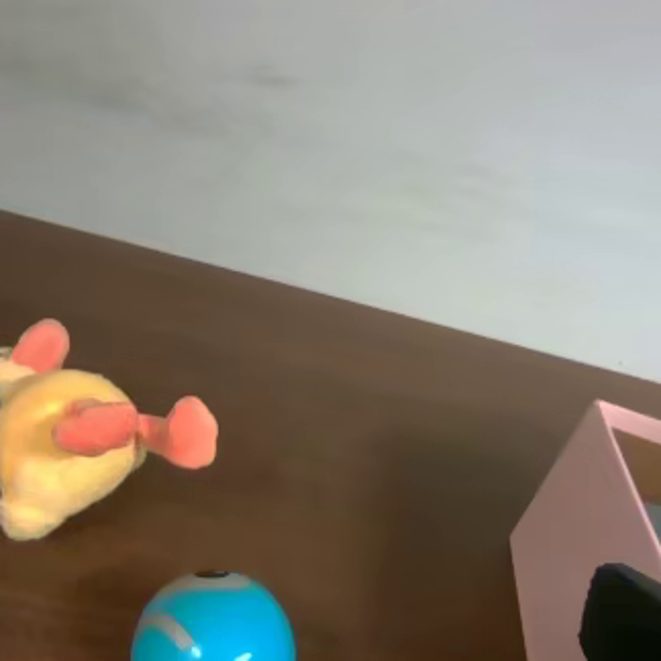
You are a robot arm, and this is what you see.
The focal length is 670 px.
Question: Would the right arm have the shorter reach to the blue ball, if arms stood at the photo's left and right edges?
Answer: no

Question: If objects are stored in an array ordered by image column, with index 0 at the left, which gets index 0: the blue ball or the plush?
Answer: the plush

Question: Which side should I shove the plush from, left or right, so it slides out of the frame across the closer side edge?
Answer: right

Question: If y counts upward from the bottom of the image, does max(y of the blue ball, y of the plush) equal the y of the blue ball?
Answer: no

